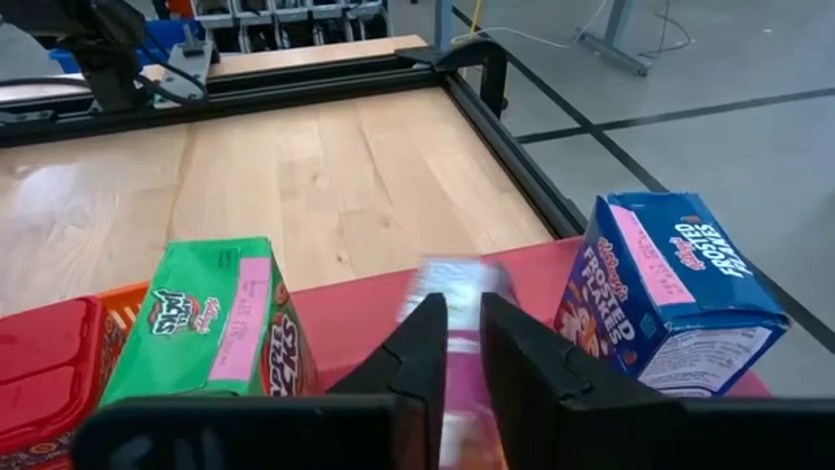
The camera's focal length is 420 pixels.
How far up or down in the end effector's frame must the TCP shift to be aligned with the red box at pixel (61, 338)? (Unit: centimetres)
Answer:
down by 4.6
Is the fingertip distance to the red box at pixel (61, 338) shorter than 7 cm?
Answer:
nope
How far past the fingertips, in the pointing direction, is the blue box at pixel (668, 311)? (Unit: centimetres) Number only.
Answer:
2.5
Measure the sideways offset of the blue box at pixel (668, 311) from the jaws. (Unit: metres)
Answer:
right by 0.071
